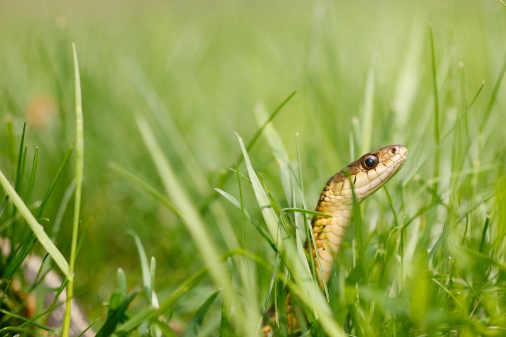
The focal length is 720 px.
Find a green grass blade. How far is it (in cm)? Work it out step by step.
Position in the image: (191, 219)
Opposite edges: (138, 116), (248, 334)
Size in the image = sqrt((248 - 138)^2 + (334 - 116)^2) = 244 px
Actual size: about 6.5 cm
Depth = focal length * actual size / size in the image = 720 * 6.5 / 244 = 19.2 cm
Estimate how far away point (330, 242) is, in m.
0.257
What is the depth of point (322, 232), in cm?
26.1
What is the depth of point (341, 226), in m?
0.259
